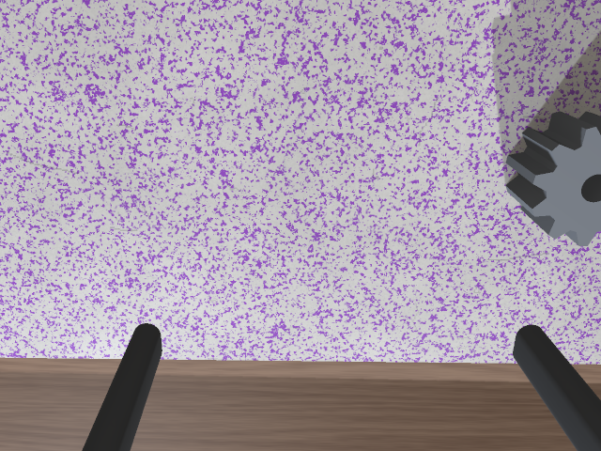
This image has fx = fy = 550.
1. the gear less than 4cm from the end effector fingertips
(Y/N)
N
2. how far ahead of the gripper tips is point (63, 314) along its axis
In the gripper's forward direction, the gap from the tips to point (63, 314) measures 7.9cm.
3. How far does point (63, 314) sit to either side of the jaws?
The horizontal offset in the image from the tool tip to point (63, 314) is 9.4cm left.
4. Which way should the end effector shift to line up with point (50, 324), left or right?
To center on point (50, 324), the arm must translate left.
